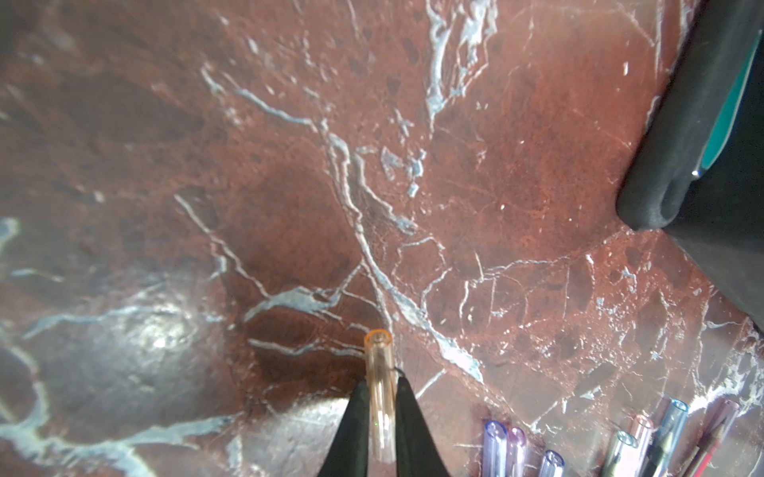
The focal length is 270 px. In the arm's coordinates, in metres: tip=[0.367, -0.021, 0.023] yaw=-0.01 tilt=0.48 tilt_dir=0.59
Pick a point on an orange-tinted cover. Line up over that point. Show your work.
Orange-tinted cover: at (379, 396)
Where the gripper would land: (381, 387)
Gap right in the picture ≈ 0.000 m
Gap up in the picture ≈ -0.004 m
Picture right, in the arm's axes = (cos(yaw), sin(yaw)) = (cos(-0.01), sin(-0.01)) = (1.000, -0.010)
Picture up, in the arm's axes = (-sin(yaw), cos(yaw)) = (0.010, 1.000)
Move = gap right × picture right + gap up × picture up = 0.000 × (1.000, -0.010) + (-0.004) × (0.010, 1.000) = (0.000, -0.004) m
Goal = tip + move = (0.367, -0.021) + (0.000, -0.004) = (0.367, -0.025) m
Length of the move = √(0.000² + (-0.004)²) = 0.004 m
Lined up before the move (within 0.02 m)? 0.004 < 0.02, so yes
